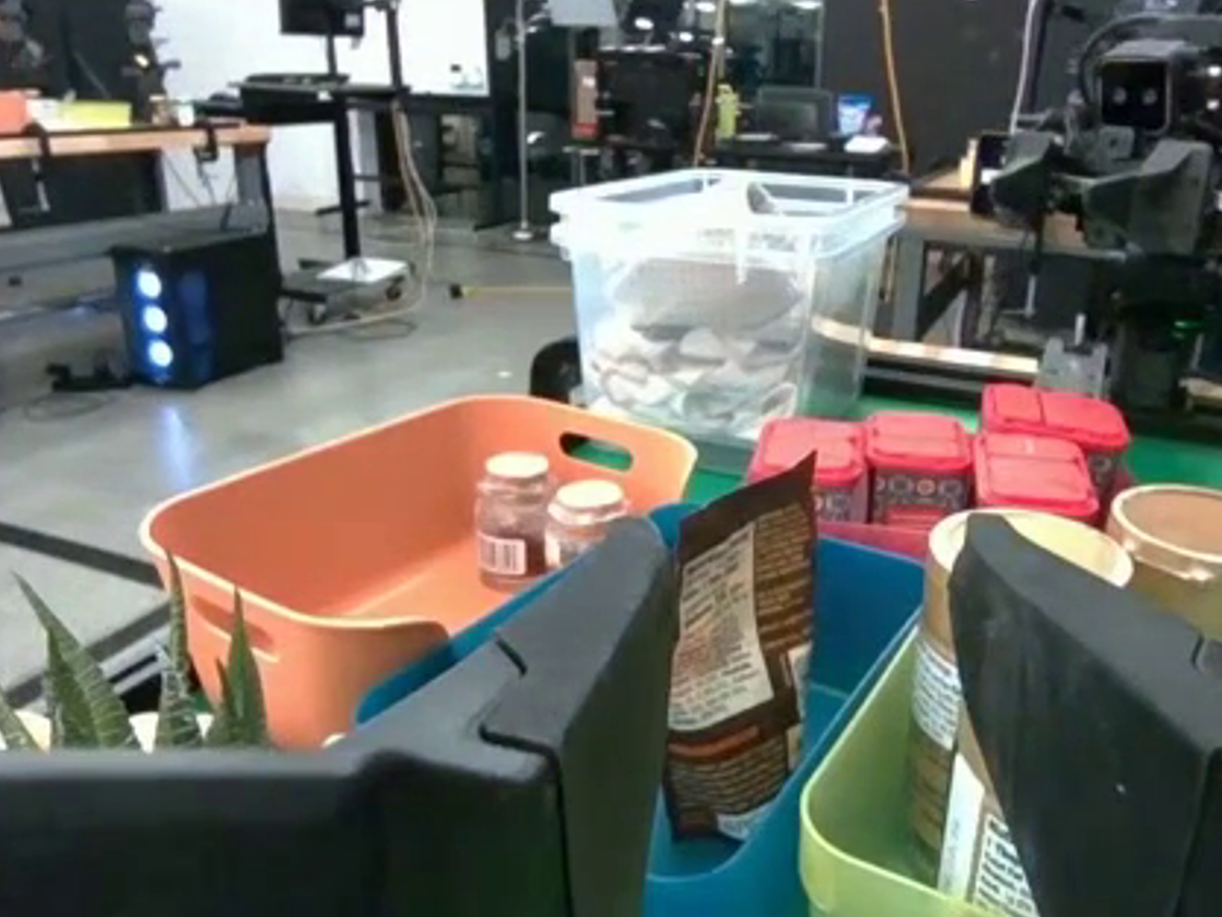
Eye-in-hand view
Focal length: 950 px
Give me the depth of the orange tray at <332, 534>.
~44.8cm
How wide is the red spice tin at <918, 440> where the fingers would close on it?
~4.5cm
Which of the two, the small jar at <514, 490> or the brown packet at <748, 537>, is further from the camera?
the small jar
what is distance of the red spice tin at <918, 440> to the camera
~45.0cm
